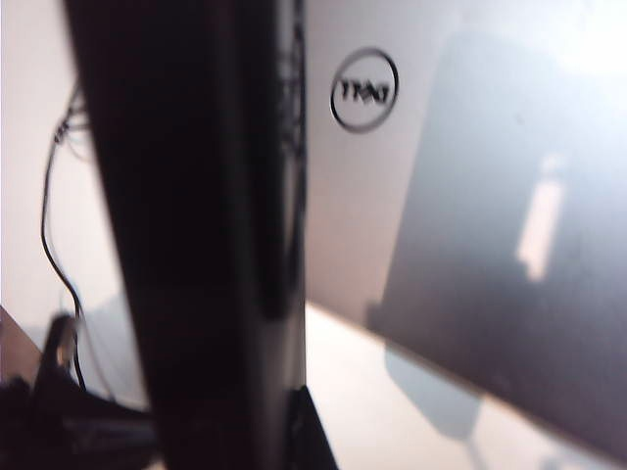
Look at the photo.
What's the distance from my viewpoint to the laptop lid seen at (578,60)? Roughly 17.1 cm.
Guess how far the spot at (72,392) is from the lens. Roughly 24.5 cm.
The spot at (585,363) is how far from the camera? Roughly 16.6 cm.
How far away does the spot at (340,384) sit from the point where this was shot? Roughly 25.3 cm.
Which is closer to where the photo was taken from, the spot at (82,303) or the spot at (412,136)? The spot at (412,136).
